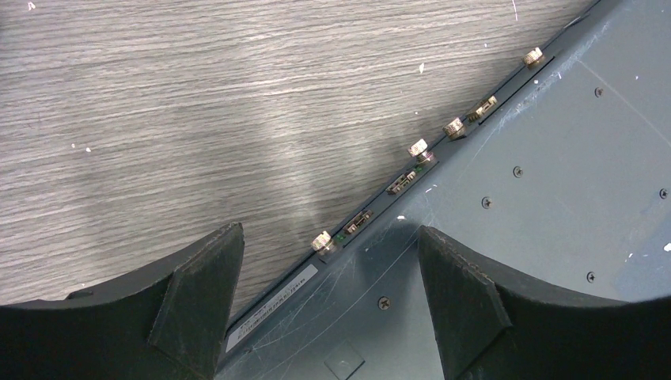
Which side of the fingers is the port located at [359, 219] on, and how far over in millimeters?
=> 14 to the right
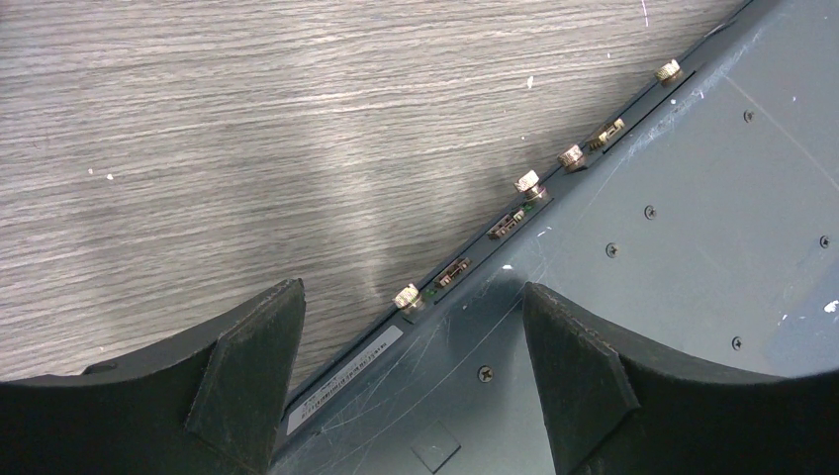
Which side of the fingers is the port located at [452, 271] on, and how far over in millimeters?
=> 15 to the right
